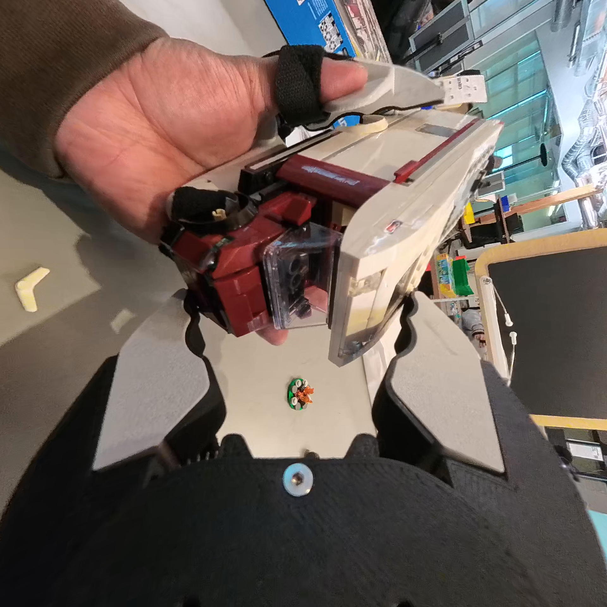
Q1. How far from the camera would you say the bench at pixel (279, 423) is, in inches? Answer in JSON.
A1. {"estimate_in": 9.8}

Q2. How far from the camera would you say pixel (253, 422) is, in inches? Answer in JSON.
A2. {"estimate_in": 8.9}

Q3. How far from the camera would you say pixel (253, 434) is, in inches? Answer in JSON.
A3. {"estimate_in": 8.9}

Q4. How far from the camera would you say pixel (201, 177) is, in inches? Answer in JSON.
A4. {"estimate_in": 4.9}

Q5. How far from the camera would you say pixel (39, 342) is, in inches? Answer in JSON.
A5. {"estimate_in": 5.2}

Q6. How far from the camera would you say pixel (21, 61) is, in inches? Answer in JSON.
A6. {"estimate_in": 3.6}

